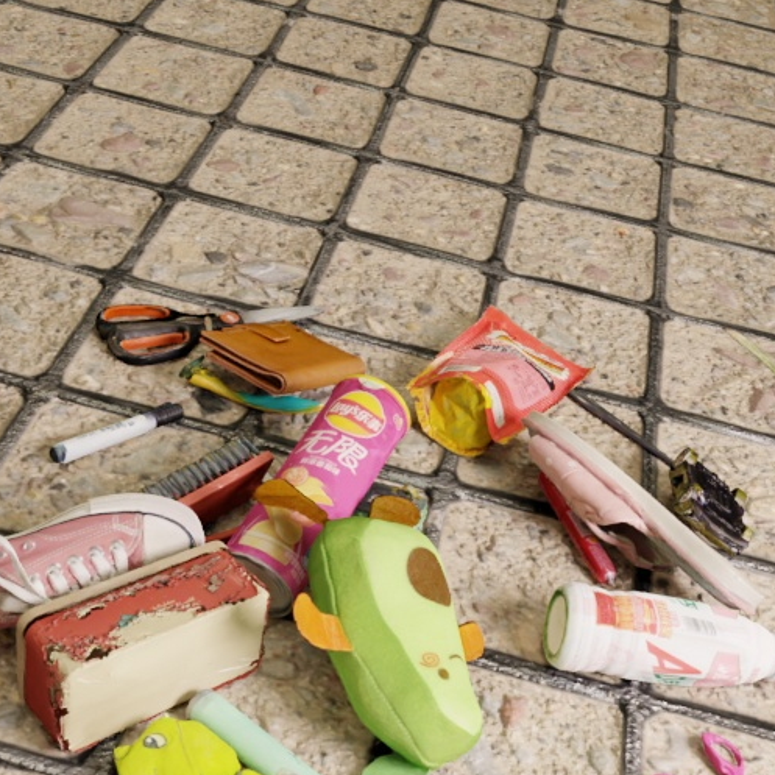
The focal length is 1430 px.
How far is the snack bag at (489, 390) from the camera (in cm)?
135.1
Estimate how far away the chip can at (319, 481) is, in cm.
112.5
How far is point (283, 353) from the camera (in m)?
1.300
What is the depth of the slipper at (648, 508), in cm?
118.7
